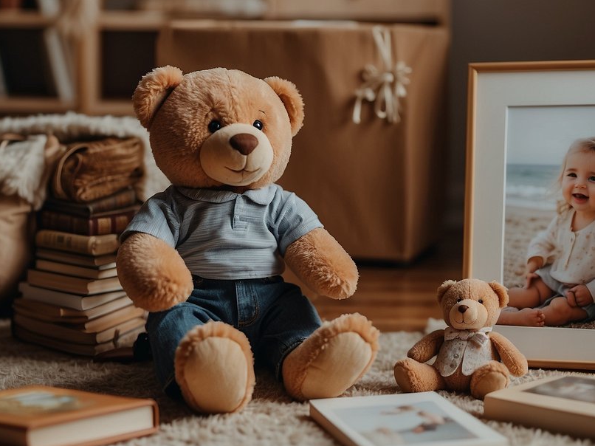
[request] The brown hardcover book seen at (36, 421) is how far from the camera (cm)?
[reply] about 125.7cm
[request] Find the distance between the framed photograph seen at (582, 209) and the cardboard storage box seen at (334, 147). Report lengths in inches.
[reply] about 28.5in
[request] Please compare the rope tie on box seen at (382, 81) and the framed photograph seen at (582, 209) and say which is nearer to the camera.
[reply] the framed photograph
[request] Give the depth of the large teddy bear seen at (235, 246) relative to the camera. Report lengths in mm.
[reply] about 1481mm
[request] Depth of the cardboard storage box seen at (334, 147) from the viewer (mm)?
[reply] about 2191mm
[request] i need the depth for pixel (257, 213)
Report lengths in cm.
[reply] about 149.7cm
